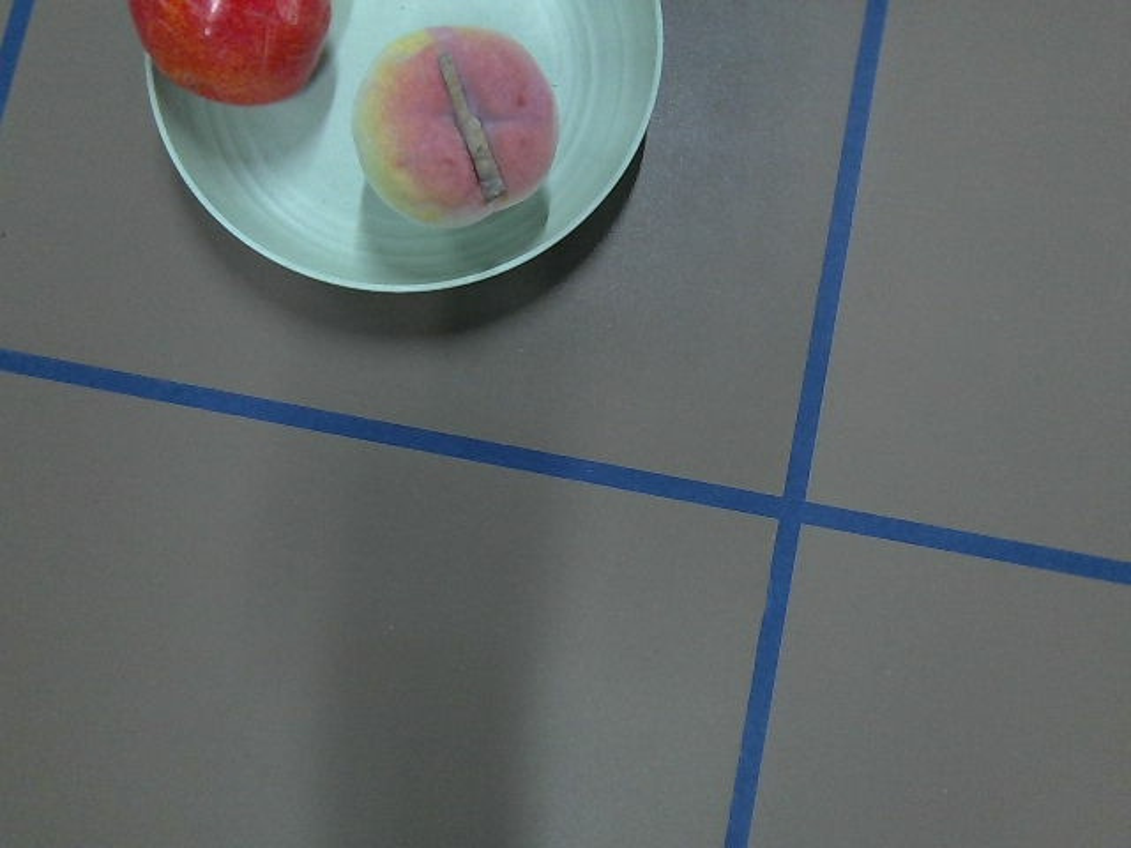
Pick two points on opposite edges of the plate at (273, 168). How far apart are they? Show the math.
Actual span ≈ 20.5 cm
Opposite edges: (166, 145), (638, 145)
Span in the image = 638 - 166 = 472 px
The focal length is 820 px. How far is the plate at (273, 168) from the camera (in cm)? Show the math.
Depth = focal length · actual span / span in the image = 820 · 20.5 / 472 = 35.6 cm
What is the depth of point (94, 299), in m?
0.380
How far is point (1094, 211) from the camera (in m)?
0.383
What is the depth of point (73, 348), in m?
0.378
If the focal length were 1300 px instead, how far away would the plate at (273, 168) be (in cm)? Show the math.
Depth = focal length · actual span / span in the image = 1300 · 20.5 / 472 = 56.5 cm
